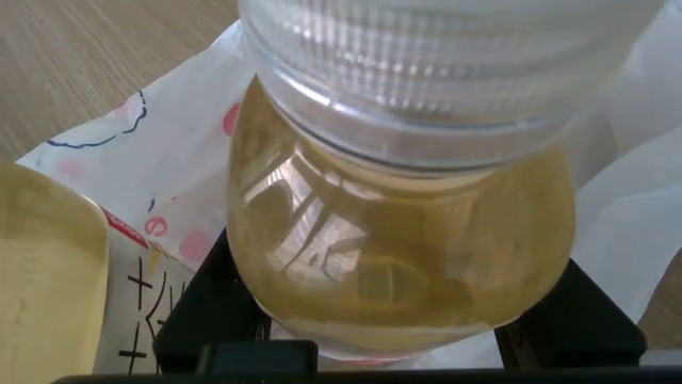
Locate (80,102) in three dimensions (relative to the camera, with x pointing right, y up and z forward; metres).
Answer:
(-0.186, 0.062, 0.248)

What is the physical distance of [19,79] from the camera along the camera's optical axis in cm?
26.0

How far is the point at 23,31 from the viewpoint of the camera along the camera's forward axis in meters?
0.287

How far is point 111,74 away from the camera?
0.262 metres

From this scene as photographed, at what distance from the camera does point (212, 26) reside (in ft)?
0.943

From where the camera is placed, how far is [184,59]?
0.882 ft

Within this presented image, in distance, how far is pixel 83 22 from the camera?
29.1 centimetres

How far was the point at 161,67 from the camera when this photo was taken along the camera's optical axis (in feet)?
0.869

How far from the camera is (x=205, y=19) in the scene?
0.292 meters

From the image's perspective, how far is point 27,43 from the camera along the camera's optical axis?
0.280 metres
